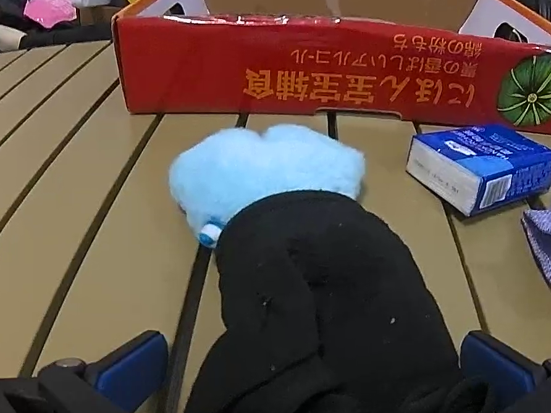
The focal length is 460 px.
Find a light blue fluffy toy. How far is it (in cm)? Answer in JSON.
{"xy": [267, 170], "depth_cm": 19.0}
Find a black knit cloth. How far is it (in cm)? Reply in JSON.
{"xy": [319, 321], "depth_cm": 12.3}
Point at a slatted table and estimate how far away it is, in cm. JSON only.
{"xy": [10, 241], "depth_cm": 20.0}
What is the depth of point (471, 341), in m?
0.125
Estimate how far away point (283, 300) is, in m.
0.126
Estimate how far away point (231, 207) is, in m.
0.182
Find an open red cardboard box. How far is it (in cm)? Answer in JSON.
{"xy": [350, 80], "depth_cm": 29.1}
